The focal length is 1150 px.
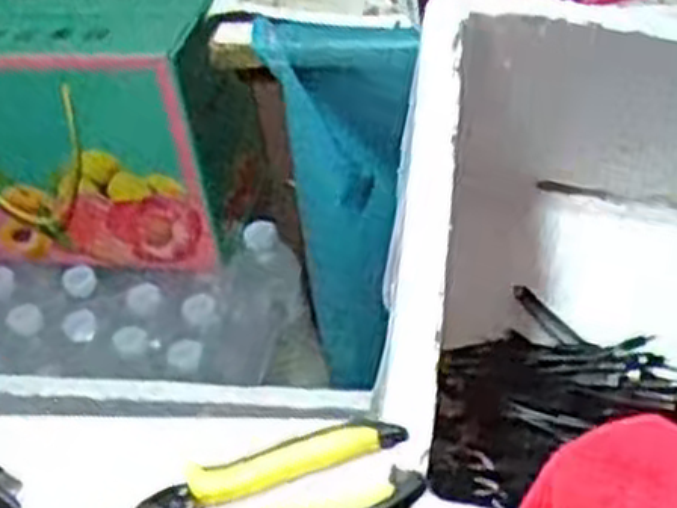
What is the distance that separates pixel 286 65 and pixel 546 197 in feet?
0.703

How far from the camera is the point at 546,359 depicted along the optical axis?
752mm

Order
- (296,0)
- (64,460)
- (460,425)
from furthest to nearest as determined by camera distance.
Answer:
(296,0), (460,425), (64,460)

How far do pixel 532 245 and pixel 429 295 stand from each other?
0.270 m

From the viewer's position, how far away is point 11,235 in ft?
3.690

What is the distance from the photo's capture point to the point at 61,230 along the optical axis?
1106mm

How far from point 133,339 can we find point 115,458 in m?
0.500

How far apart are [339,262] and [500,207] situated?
170 millimetres

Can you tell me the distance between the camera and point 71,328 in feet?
3.560

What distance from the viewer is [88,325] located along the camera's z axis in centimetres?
108.4

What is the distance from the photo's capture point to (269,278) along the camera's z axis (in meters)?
1.129

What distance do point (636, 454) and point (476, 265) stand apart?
562 mm

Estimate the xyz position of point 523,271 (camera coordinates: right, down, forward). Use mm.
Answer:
(139, 13, 855)

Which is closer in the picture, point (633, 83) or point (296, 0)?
point (633, 83)

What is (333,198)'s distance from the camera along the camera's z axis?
2.979 ft

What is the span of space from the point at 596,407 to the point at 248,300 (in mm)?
472

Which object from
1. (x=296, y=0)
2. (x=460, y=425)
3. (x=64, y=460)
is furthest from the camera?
(x=296, y=0)

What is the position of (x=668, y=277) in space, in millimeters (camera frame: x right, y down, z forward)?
(250, 18, 852)

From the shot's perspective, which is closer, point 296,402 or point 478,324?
point 478,324

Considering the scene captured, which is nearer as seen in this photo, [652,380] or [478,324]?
[652,380]

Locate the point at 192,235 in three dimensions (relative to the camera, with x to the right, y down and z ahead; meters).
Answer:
(-0.133, -0.018, 1.073)

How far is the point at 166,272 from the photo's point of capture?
110.8 cm

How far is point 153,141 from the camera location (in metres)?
1.012
